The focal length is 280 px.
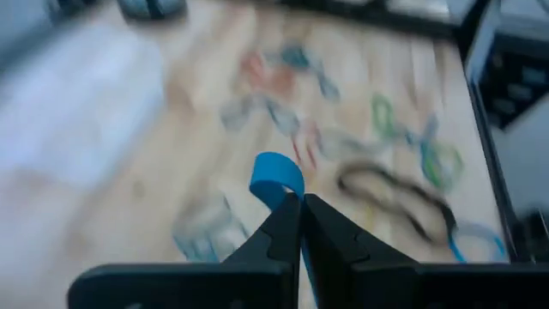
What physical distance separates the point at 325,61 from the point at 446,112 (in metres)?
0.220

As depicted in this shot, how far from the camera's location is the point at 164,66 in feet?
1.497

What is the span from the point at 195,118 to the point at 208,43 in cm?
18.1

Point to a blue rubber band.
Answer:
(276, 175)

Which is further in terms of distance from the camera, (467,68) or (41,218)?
(467,68)

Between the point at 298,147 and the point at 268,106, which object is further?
the point at 268,106

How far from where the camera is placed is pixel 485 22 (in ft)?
1.625

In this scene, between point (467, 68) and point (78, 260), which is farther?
point (467, 68)

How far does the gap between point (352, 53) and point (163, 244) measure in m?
0.451

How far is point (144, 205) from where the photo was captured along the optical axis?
0.319m

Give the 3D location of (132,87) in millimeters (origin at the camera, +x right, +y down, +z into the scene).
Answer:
(-221, -107, 422)

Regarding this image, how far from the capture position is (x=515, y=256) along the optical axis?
0.311 meters

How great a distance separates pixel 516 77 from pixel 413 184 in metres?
0.435

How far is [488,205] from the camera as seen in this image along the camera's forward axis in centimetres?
35.7

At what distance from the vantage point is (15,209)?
30.3 centimetres

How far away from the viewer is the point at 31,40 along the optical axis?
0.452 metres

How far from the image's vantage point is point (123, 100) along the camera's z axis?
0.404 meters

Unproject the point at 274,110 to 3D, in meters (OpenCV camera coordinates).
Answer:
(-0.003, -0.071, 0.421)
